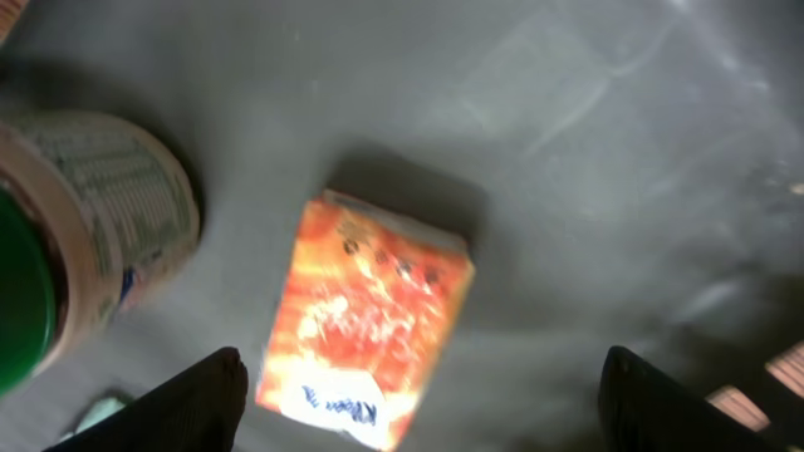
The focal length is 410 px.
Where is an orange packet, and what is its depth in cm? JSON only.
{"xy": [366, 319], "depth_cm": 12.6}
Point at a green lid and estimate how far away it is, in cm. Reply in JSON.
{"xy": [20, 295], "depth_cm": 8.2}
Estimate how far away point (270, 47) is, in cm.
13.0
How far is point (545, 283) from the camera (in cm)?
14.6
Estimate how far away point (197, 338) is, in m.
0.164
